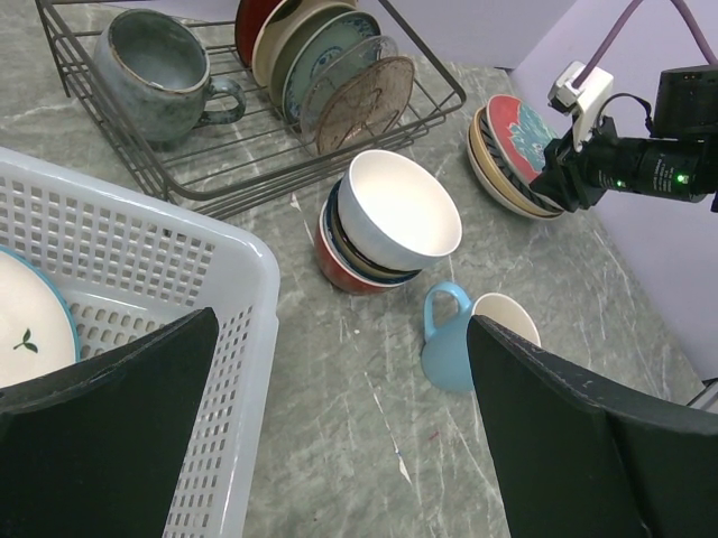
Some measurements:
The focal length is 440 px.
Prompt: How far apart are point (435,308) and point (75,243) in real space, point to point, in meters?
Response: 0.367 m

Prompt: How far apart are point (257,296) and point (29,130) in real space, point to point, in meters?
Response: 0.282 m

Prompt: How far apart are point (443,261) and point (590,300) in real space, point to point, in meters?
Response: 0.280 m

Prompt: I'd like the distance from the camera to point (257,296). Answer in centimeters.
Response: 31.5 cm

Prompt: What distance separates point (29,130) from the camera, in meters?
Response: 0.395 m

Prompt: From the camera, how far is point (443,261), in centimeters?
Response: 56.4 cm

